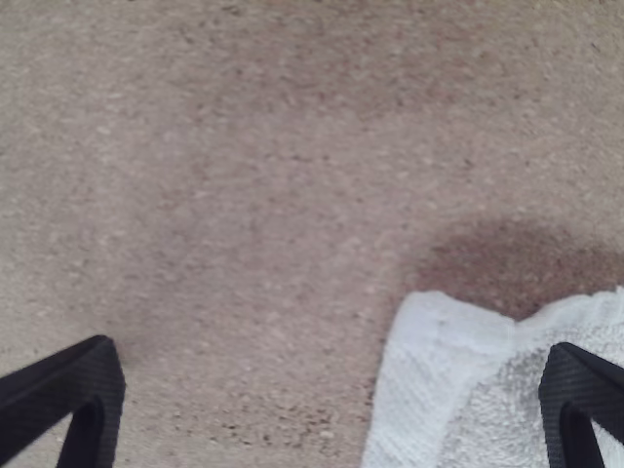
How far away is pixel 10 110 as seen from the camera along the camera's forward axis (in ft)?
0.286

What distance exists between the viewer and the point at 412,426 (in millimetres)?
113

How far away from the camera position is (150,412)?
0.109 m

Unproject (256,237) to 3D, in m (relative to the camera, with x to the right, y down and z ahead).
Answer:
(-0.015, -0.001, 0.098)

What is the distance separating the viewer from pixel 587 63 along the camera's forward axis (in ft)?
0.299

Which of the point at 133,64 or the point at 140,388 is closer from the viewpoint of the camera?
the point at 133,64

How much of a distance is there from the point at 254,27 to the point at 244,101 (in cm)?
1.4

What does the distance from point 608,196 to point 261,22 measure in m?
0.077

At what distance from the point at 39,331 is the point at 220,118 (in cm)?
6.4

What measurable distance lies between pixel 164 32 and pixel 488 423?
0.355 feet

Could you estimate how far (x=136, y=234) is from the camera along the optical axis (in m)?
0.097

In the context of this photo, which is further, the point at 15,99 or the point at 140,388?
the point at 140,388

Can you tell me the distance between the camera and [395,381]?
0.109 meters

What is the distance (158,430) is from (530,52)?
113 mm

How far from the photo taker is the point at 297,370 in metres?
0.107

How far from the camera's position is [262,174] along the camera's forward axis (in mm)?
95

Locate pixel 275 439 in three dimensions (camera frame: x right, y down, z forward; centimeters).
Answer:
(-1.4, 4.4, 11.3)

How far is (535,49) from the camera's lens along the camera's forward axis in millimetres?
90

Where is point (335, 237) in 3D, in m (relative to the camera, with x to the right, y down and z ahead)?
(0.000, -0.001, 0.099)
